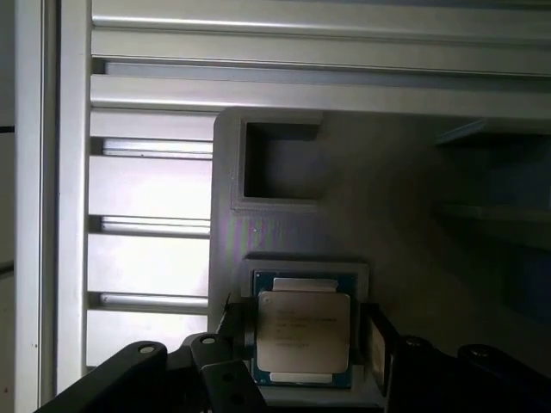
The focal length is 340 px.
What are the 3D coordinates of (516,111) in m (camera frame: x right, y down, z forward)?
(0.119, -0.049, 0.167)

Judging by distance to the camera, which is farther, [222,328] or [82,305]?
[82,305]

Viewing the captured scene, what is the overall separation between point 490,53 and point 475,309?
0.417 feet

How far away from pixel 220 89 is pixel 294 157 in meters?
0.050

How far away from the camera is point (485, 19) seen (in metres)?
0.166

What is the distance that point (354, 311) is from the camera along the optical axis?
158mm

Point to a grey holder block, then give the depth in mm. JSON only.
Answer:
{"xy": [284, 233], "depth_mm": 165}

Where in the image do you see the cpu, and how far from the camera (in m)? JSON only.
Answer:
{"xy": [304, 331], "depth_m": 0.154}

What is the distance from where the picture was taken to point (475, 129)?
0.431 ft

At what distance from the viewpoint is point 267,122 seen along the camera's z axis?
0.420 ft

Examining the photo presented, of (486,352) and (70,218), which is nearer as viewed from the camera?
(486,352)

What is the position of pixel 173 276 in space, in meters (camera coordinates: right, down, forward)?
(-0.053, 0.034, 0.174)

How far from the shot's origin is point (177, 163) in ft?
0.558

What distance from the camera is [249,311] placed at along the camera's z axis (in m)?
0.154

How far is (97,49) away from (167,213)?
0.290 ft

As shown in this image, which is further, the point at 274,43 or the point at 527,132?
the point at 274,43

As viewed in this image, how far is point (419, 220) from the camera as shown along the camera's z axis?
6.50 inches

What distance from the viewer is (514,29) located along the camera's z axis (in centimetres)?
16.6
